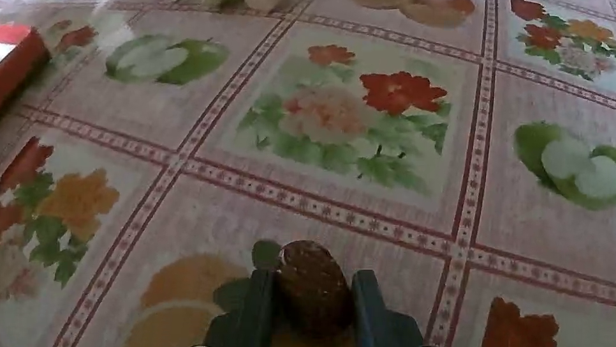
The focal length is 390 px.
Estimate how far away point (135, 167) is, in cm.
16.5
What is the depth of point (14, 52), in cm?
19.4
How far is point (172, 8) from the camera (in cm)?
25.2
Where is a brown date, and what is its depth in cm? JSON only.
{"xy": [315, 295], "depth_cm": 10.9}
